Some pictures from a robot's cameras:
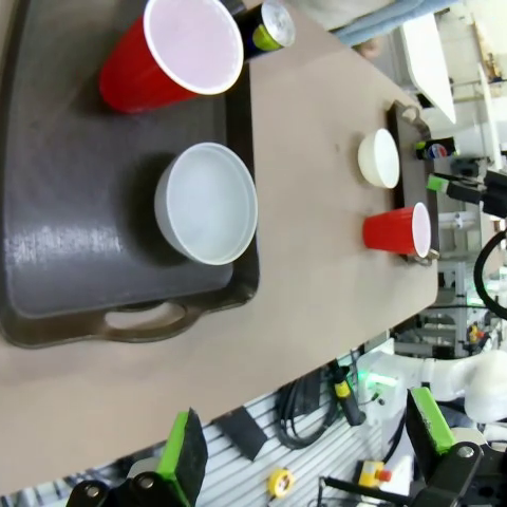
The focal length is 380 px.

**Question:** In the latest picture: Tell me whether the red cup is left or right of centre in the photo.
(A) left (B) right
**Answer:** (B) right

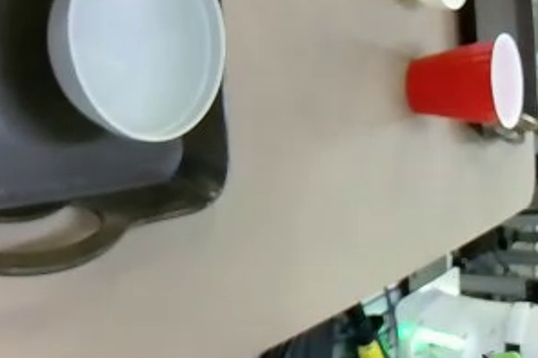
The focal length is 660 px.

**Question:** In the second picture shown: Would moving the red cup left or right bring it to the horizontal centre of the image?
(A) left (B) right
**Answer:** (A) left

